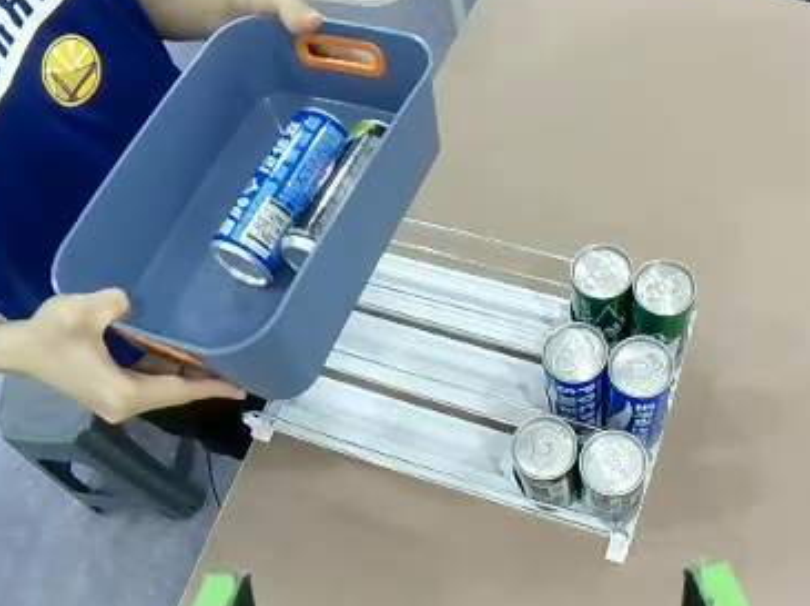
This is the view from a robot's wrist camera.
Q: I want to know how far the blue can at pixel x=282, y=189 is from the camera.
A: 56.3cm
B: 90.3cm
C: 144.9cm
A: A
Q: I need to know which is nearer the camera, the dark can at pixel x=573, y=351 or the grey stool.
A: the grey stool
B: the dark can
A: B
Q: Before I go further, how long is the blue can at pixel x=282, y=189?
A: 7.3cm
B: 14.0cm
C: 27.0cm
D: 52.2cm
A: B
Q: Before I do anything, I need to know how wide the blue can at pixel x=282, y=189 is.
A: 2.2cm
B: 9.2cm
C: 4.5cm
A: C
